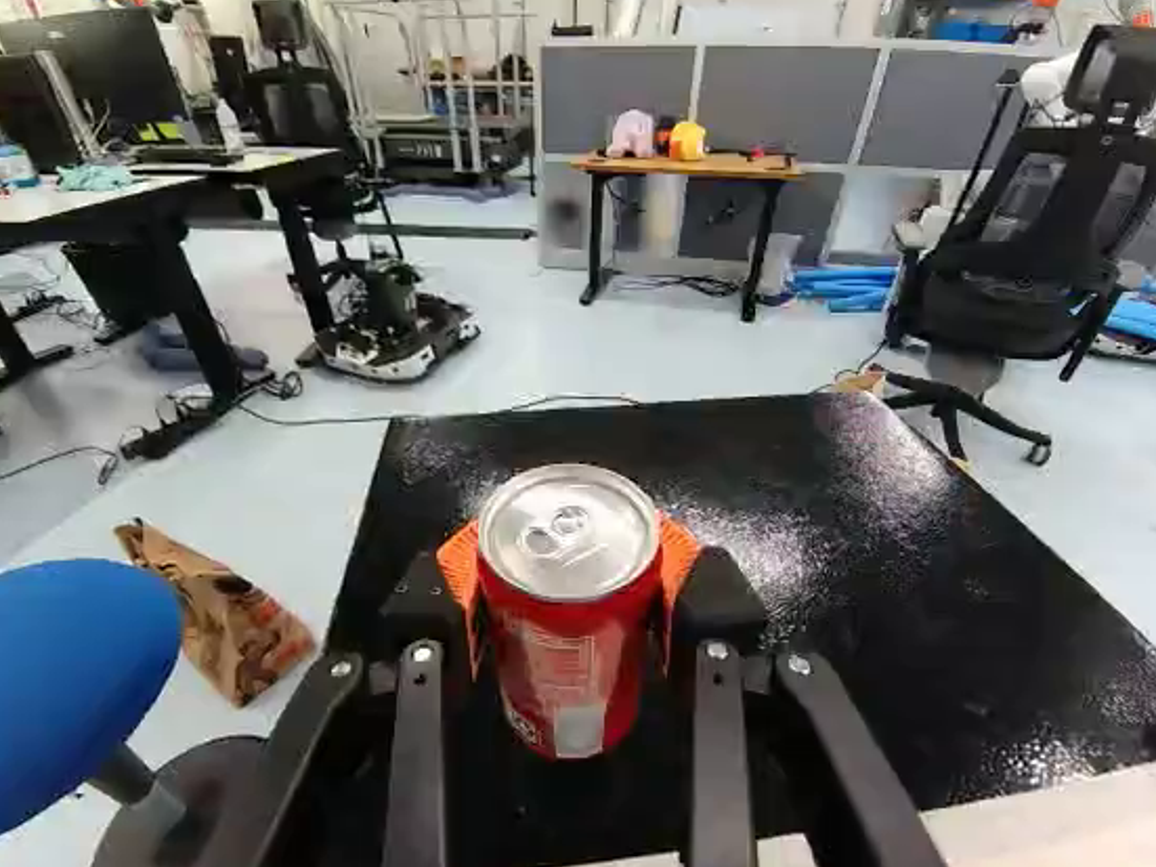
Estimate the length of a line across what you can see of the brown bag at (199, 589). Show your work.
True size ≈ 42.7 cm
Opposite edges: (139, 521), (279, 678)
Size in pixels = √((279 - 139)² + (678 - 521)²) = 210 px
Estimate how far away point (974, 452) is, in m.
1.734
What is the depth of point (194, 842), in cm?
75.1
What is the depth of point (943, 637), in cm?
28.0
